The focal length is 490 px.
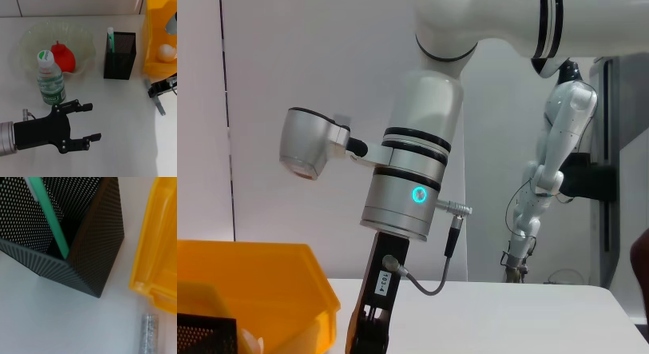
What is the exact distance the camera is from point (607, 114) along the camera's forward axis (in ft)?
6.013

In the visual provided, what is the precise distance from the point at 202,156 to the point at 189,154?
34 millimetres

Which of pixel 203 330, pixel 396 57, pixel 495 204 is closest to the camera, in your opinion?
pixel 203 330

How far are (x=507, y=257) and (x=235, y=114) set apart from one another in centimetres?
136.0

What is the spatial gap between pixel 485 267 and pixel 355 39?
2003 mm

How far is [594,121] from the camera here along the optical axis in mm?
1944

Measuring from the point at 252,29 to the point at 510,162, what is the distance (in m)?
1.918

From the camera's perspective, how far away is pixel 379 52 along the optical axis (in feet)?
2.613

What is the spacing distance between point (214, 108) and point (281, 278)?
1.341 ft

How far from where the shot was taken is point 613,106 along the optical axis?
1.803 metres

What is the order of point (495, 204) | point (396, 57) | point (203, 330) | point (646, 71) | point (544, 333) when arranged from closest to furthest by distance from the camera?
point (203, 330) < point (544, 333) < point (396, 57) < point (646, 71) < point (495, 204)

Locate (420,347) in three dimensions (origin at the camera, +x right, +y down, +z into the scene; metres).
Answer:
(0.008, 0.184, 0.526)

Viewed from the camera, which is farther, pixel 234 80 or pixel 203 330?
pixel 234 80

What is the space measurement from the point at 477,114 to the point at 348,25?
5.959 ft

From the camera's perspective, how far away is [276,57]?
0.817 metres

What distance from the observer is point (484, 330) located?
1.869 feet

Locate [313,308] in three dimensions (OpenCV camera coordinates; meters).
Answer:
(-0.100, 0.131, 0.487)

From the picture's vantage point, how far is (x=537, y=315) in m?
0.610

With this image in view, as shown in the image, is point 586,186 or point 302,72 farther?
point 586,186

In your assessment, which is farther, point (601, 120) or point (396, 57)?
point (601, 120)

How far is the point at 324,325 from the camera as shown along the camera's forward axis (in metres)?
0.463

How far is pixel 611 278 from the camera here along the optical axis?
5.899 ft

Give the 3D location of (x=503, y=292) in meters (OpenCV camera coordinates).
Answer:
(0.130, 0.166, 0.702)
